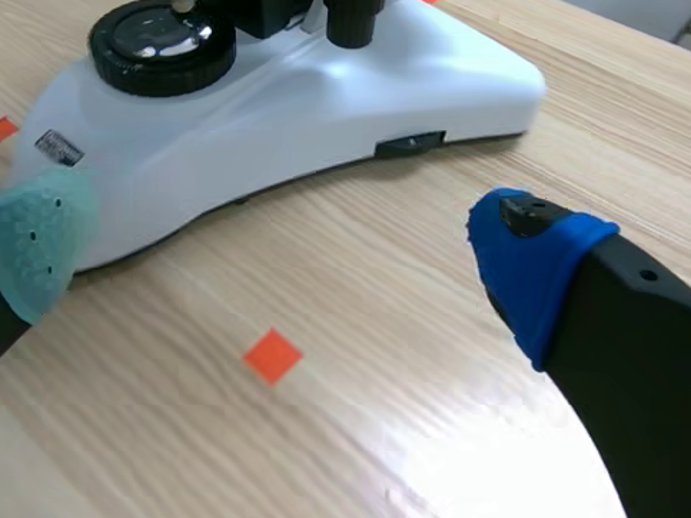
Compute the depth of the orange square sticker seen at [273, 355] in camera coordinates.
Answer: ~24.3 cm
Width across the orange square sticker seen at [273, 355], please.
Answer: ~1.9 cm
